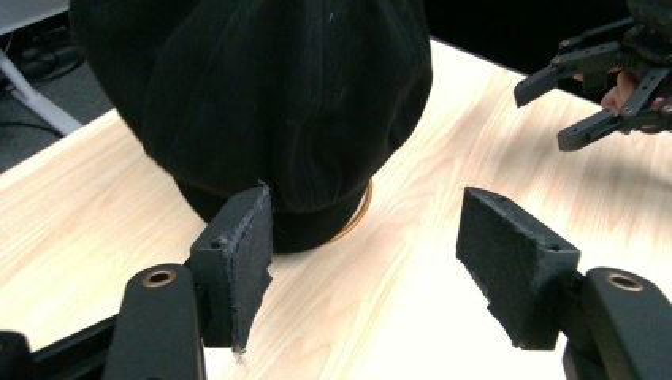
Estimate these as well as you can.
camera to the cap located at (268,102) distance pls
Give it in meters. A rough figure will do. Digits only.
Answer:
0.16
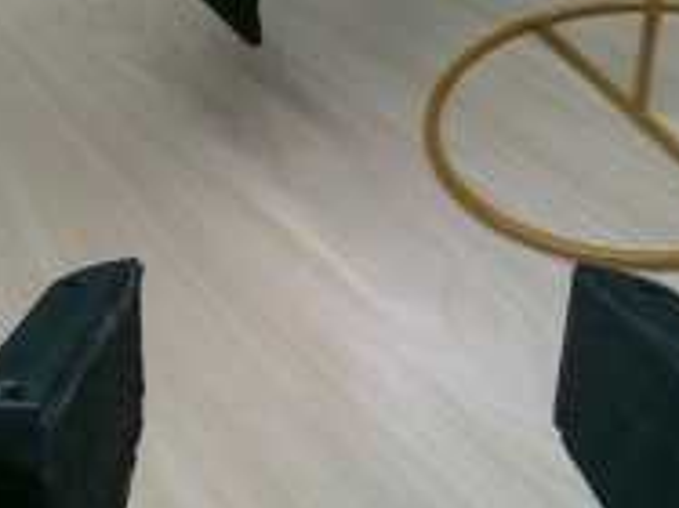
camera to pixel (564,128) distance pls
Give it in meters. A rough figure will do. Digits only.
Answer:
0.32
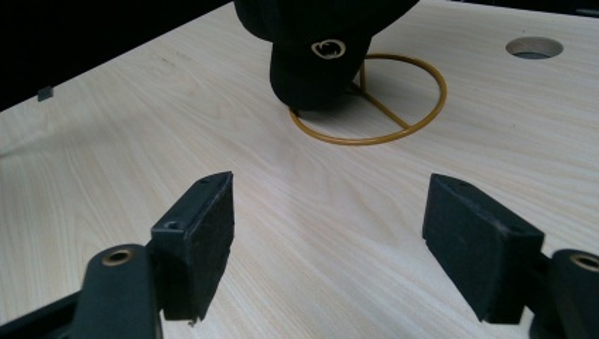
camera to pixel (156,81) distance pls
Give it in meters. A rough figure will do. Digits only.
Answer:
0.45
